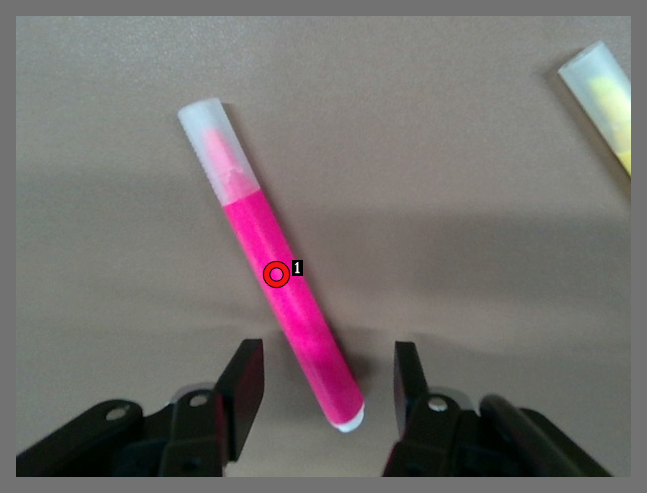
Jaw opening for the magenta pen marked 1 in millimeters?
~15 millimeters
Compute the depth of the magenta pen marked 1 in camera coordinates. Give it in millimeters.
~150 millimeters
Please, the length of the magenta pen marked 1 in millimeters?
~130 millimeters
